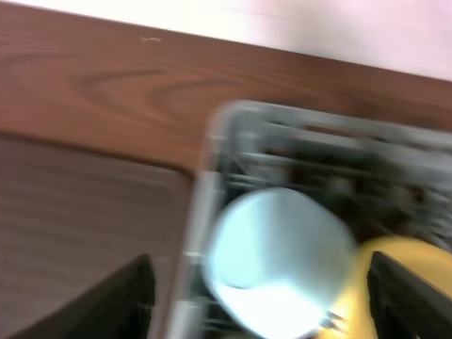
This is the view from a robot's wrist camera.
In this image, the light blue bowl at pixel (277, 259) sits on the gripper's right.
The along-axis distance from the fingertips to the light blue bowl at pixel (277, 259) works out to 9 centimeters.
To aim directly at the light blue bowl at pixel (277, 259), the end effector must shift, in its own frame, down.
